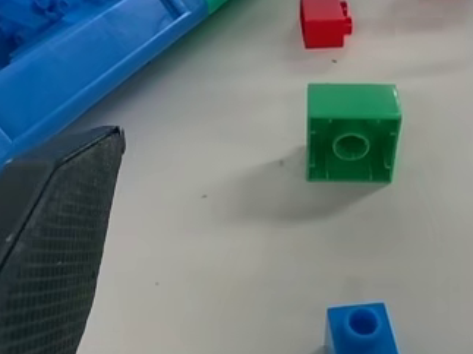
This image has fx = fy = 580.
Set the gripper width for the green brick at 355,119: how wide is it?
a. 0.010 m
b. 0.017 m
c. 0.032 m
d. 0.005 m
c.
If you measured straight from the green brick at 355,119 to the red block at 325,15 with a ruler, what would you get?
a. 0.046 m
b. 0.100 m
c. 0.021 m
b.
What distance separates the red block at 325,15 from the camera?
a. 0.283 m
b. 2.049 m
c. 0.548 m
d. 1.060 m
a.
